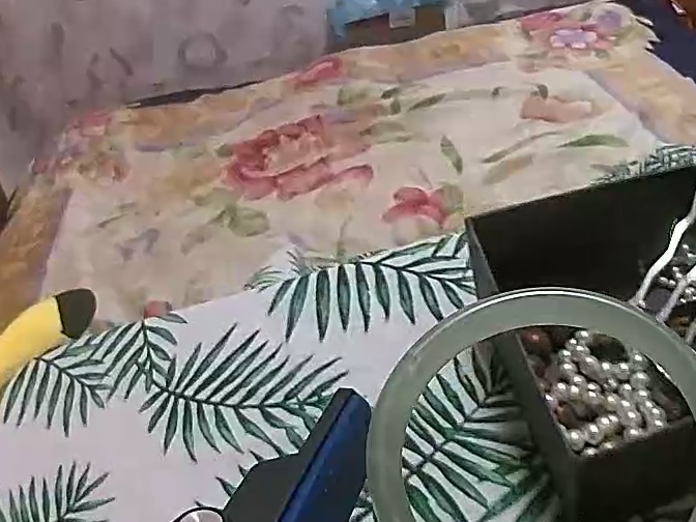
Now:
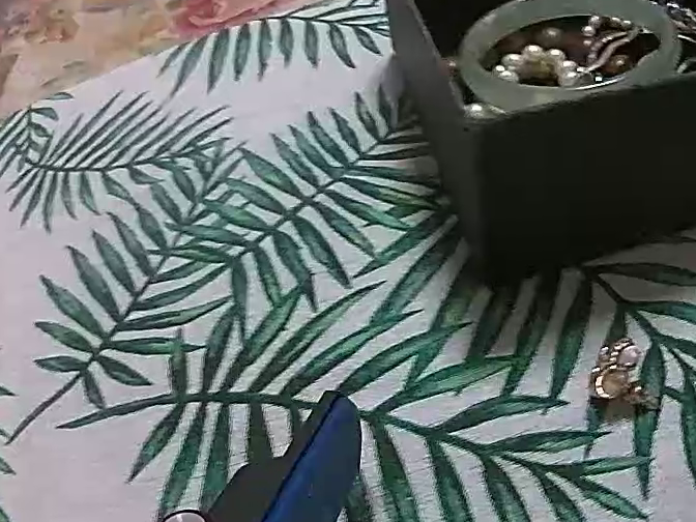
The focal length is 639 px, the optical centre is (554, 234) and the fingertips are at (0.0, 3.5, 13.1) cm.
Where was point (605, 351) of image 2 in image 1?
out of view
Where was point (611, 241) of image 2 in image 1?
[665, 497]
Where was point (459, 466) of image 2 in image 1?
out of view
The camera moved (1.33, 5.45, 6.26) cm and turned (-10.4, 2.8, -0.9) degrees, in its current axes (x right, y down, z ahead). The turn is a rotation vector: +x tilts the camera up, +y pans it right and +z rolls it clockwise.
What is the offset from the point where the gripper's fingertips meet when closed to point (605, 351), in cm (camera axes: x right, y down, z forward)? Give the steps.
Match in image 1: out of view, so can't triangulate
Estimated depth ≈ 15.5 cm
Right of the camera = (x - centre x) × depth / focal length = (605 - 554) × 15.5 / 639 = 1.2 cm
Down from the camera = (y - centre y) × depth / focal length = (351 - 234) × 15.5 / 639 = 2.8 cm
From the fingertips = (right, down, depth) - fingertips = (1.2, 2.8, 15.5) - (0.0, 3.5, 13.1) = (1.2, -0.7, 2.4) cm
Is that point where the fingertips would close? no
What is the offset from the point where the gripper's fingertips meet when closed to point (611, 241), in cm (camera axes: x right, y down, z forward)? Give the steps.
Match in image 1: (665, 497)
Lens distortion: too large to triangulate
Estimated depth ≈ 17.0 cm
Right of the camera = (x - centre x) × depth / focal length = (611 - 554) × 17.0 / 639 = 1.5 cm
Down from the camera = (y - centre y) × depth / focal length = (241 - 234) × 17.0 / 639 = 0.2 cm
From the fingertips = (right, down, depth) - fingertips = (1.5, 0.2, 17.0) - (0.0, 3.5, 13.1) = (1.5, -3.3, 3.9) cm
Is that point where the fingertips would close? no
